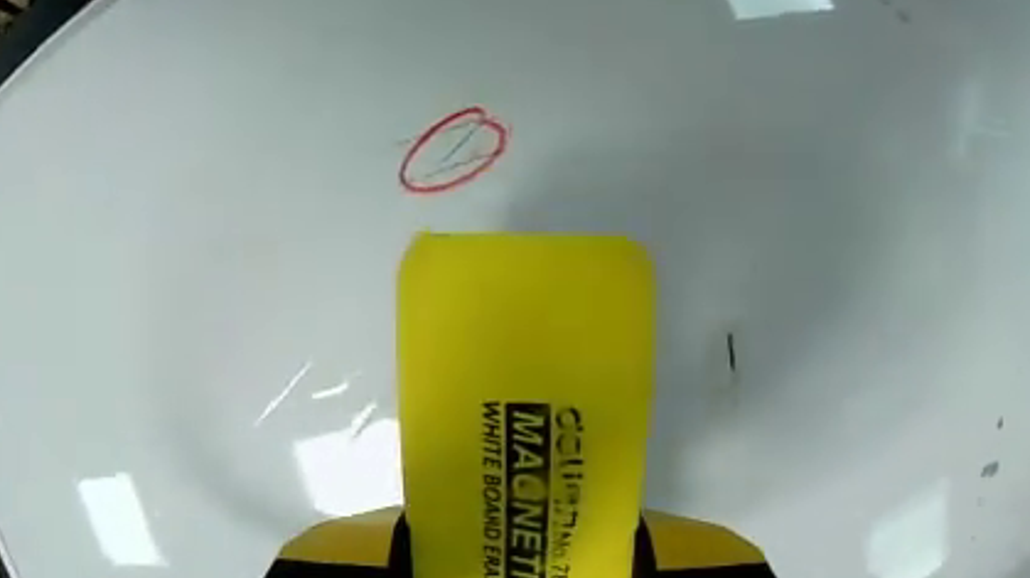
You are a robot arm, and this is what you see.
Query: Suppose a haze effect is added that grows stronger toward the bottom of the picture; which of the yellow eraser or the faint red stroke looks hazier?
Result: the yellow eraser
Query: A caption banner slides in from one edge of the photo. From which edge, top or bottom, must it come to cover the yellow eraser before the faint red stroke?
Result: bottom
Query: Under the convention that brightness falls off with distance from the lens in a depth image, which object shows up more dimly, the faint red stroke or the yellow eraser?
Result: the faint red stroke
Query: Would someone be mistaken to describe the yellow eraser as smaller than the faint red stroke?
Result: yes
